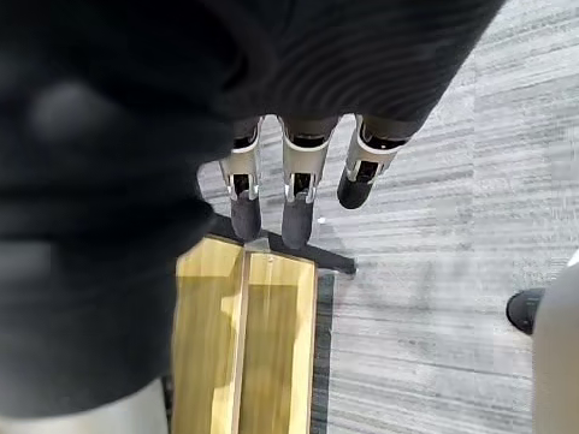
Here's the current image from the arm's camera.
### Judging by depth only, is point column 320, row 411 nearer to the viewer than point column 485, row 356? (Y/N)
N

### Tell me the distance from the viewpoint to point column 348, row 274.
25.7in

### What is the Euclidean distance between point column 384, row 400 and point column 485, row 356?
6.7in

